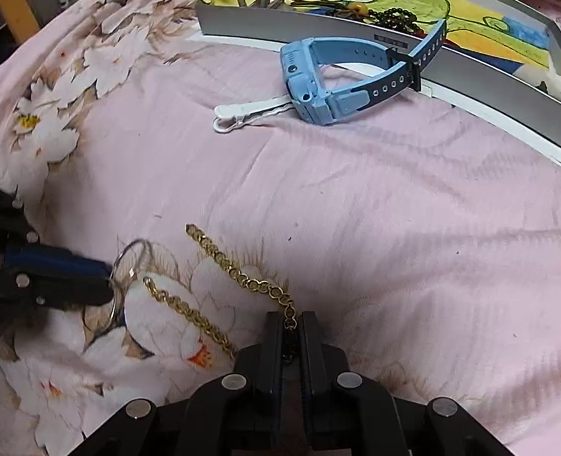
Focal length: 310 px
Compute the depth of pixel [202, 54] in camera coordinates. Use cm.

about 22.2 cm

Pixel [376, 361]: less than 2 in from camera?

no

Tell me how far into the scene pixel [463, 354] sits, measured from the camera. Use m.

about 0.098 m

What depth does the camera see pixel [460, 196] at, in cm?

about 13.3 cm

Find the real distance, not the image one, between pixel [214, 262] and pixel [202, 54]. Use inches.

about 7.3 in

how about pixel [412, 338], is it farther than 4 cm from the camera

yes

